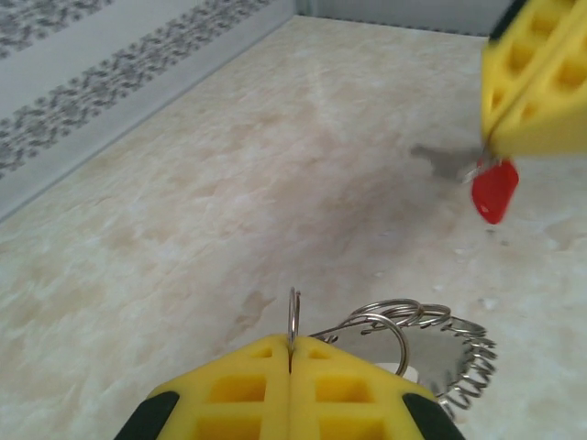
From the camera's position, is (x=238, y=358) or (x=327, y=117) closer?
(x=238, y=358)

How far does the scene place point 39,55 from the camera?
0.531 m

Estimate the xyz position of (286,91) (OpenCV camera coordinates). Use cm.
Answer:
(-0.1, -22.5, 61.4)

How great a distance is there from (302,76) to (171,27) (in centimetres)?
26.3

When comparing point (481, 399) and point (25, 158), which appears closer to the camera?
point (481, 399)

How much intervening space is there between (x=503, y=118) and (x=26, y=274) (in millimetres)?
536

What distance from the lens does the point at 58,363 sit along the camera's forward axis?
14.32 inches

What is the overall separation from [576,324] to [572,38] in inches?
10.42

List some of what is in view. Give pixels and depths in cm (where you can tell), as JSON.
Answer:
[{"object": "key", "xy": [495, 190], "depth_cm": 15.4}, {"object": "keyring", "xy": [431, 353]}, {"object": "worktop", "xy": [229, 202], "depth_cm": 46.5}]

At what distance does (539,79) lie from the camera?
0.121 metres

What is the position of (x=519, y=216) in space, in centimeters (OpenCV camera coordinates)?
(23.6, -0.6, 36.3)

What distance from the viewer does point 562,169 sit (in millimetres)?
390

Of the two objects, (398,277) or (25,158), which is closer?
(398,277)

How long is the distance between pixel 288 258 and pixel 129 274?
190mm

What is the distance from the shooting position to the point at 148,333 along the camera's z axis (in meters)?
0.365

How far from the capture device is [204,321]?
0.361m

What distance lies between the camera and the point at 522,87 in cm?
12.5

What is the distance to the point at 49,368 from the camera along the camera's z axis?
36.3 centimetres
